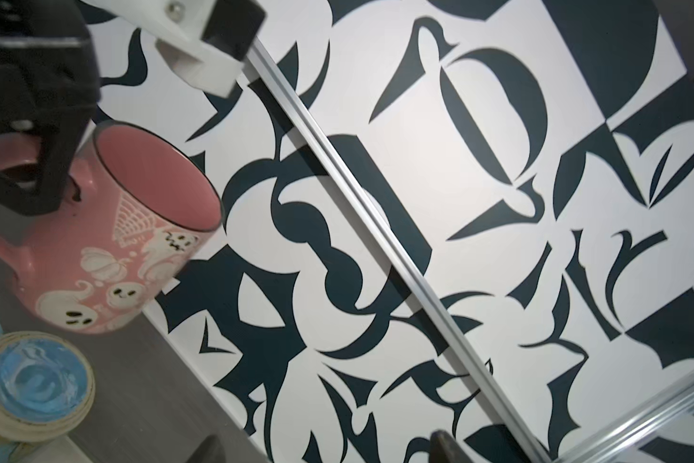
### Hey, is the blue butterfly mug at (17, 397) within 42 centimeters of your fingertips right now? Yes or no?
yes

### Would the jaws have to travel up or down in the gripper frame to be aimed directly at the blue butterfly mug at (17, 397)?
down

